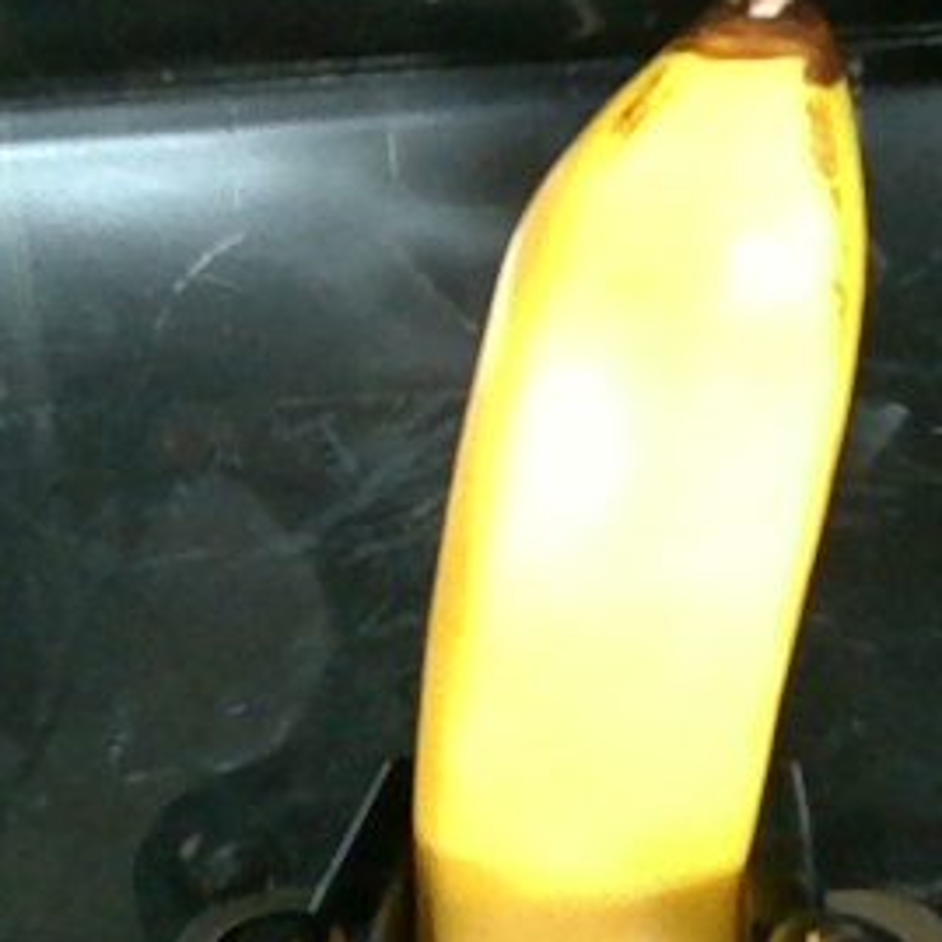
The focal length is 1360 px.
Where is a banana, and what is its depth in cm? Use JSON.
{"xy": [649, 442], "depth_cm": 12.1}
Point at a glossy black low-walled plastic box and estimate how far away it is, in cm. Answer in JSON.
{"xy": [43, 162], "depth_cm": 17.2}
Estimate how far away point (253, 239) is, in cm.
17.3
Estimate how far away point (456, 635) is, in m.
0.12
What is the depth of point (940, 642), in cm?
18.3
